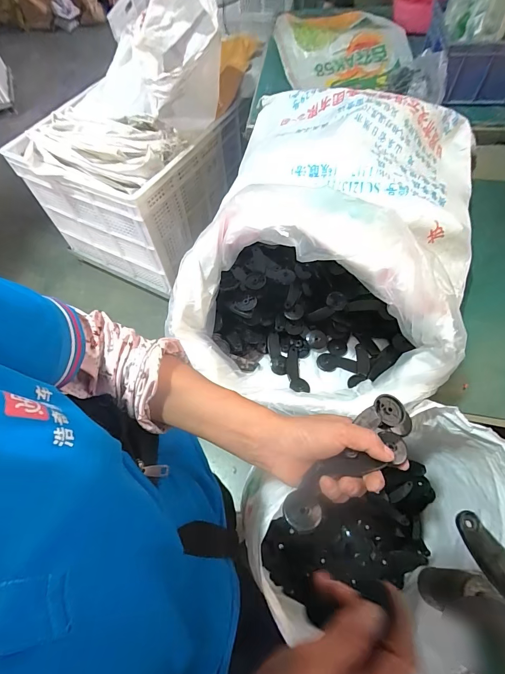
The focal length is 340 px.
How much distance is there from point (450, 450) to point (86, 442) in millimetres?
565

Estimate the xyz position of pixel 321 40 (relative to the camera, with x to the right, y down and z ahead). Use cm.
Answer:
(13.5, -58.3, 67.0)

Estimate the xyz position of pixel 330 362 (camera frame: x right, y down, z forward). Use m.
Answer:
(0.131, 0.043, 0.571)

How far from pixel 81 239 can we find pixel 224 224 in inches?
43.64

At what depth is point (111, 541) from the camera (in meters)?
0.219

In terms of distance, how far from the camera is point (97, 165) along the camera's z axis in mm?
1008

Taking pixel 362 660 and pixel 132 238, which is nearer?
pixel 362 660

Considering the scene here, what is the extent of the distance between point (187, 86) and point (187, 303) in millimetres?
631

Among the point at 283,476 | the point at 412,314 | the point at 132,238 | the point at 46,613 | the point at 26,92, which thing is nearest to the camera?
the point at 46,613

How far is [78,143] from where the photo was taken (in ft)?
3.267

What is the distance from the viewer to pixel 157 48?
0.839 meters

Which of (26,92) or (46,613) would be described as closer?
(46,613)

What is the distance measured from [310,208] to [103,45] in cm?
162.6

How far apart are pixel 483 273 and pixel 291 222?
38.4 cm

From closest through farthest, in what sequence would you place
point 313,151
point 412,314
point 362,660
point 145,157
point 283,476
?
point 362,660
point 283,476
point 412,314
point 313,151
point 145,157

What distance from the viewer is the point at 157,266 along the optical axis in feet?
4.210

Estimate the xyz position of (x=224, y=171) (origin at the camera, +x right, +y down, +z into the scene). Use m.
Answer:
(-0.099, -0.583, 1.195)

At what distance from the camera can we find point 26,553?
0.539 ft

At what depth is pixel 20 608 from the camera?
15.0 cm

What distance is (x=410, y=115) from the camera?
0.531 m

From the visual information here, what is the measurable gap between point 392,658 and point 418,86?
877 mm

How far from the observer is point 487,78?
0.647 meters

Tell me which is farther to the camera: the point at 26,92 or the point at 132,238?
the point at 26,92
